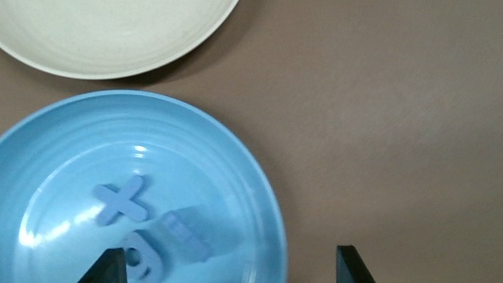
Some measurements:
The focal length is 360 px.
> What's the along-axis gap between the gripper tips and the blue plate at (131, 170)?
7.3 centimetres.
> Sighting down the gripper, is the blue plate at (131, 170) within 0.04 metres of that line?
No.
